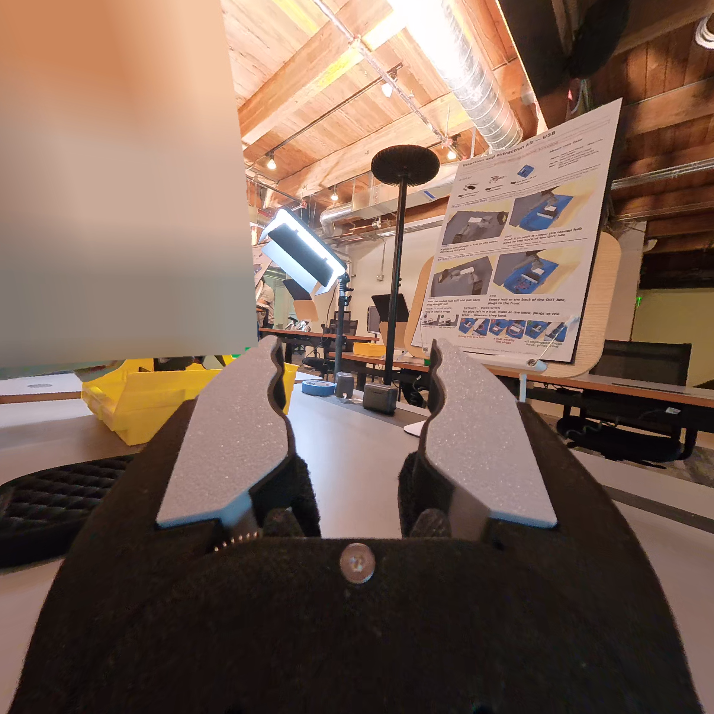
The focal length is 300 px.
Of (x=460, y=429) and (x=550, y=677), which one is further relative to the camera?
(x=460, y=429)

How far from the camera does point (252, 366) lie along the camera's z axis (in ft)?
0.341

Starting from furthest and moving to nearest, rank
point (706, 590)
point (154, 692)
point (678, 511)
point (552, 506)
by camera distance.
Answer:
point (678, 511)
point (706, 590)
point (552, 506)
point (154, 692)

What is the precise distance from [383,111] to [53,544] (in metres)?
4.364

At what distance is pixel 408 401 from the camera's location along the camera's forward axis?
242.2cm

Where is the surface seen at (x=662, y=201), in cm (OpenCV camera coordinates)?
(465.3, -236.2, 455.7)

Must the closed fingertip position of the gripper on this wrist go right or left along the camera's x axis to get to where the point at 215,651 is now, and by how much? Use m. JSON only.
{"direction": "left", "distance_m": 0.019}

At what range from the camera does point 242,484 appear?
6.6 centimetres

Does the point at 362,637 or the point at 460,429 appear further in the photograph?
the point at 460,429

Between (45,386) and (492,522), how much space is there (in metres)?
0.863

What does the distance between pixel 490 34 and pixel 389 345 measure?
2792 mm

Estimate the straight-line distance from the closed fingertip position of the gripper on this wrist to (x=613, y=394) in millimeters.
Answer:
1800

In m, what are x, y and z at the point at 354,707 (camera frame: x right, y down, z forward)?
(0.000, 0.043, 0.037)

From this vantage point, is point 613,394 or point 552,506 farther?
point 613,394

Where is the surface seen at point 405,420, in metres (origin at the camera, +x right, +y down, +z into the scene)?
(0.106, 0.139, 0.651)

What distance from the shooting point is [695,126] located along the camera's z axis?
3.263m

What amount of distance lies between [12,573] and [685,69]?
4.783 meters

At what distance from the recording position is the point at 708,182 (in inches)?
163.72

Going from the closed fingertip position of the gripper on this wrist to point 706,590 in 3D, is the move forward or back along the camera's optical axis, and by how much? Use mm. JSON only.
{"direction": "forward", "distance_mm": 96}

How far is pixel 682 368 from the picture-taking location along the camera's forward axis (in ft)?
5.725

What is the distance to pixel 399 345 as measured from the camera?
2290mm

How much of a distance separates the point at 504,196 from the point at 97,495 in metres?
0.737

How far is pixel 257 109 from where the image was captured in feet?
10.750

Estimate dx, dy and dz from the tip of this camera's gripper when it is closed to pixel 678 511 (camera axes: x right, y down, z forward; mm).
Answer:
(394, 198, 221)

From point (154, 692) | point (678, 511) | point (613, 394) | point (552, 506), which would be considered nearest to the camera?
point (154, 692)

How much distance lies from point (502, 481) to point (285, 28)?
3838 millimetres

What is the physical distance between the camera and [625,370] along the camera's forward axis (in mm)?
1943
